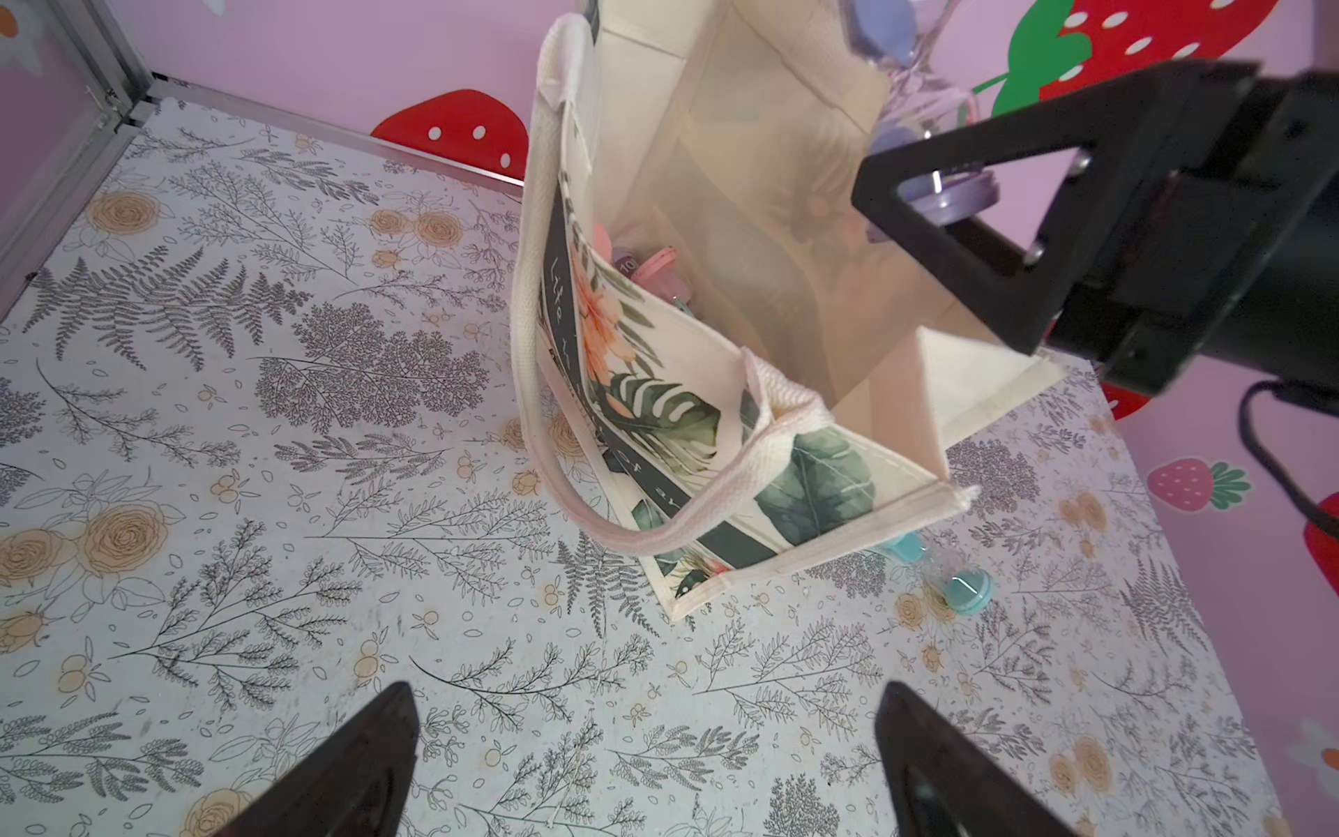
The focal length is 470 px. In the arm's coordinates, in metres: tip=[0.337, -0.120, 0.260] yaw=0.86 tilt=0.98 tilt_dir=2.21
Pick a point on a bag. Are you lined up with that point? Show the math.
Bag: pixel (699, 129)
Going straight down, the gripper lands at: (538, 693)
Gap right in the picture ≈ 0.054 m
Gap up in the picture ≈ 0.304 m
Picture right, in the arm's axes = (cos(yaw), sin(yaw)) = (cos(0.86), sin(0.86)) = (0.652, 0.758)
Picture up, in the arm's axes = (-sin(yaw), cos(yaw)) = (-0.758, 0.652)
Move = gap right × picture right + gap up × picture up = 0.054 × (0.652, 0.758) + 0.304 × (-0.758, 0.652) = (-0.195, 0.239) m
Goal = tip + move = (0.337, -0.120) + (-0.195, 0.239) = (0.142, 0.119) m
Distance to move = √((-0.195)² + 0.239²) = 0.308 m
Lined up (within 0.02 m)? 0.308 ≥ 0.02, so no
